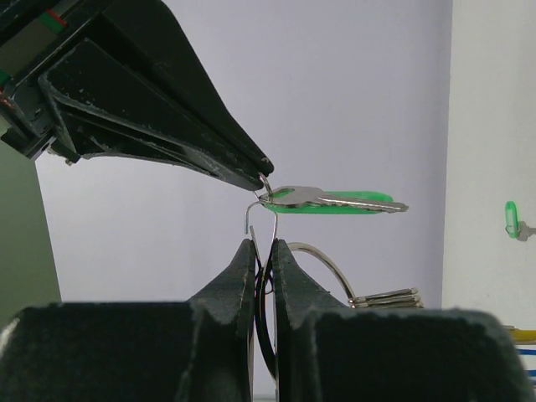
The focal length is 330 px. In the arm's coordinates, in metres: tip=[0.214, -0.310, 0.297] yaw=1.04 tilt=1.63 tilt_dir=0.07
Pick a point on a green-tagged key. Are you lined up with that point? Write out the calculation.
Green-tagged key: pixel (287, 200)
Where the gripper would land if lowered straight down: right of the image
Gap right in the image ~ -0.017 m
Gap up in the image ~ -0.018 m
Image right, in the arm's axes = (cos(yaw), sin(yaw)) = (cos(1.04), sin(1.04)) = (0.506, 0.862)
Image up, in the arm's axes = (-sin(yaw), cos(yaw)) = (-0.862, 0.506)
Move = gap right * image right + gap up * image up = -0.017 * (0.506, 0.862) + (-0.018) * (-0.862, 0.506) = (0.007, -0.024) m
Target = tip + move = (0.214, -0.310) + (0.007, -0.024) = (0.221, -0.334) m
Length of the move = sqrt(0.007**2 + (-0.024)**2) = 0.025 m
Lined up (within 0.02 m)? 0.025 >= 0.02, so no
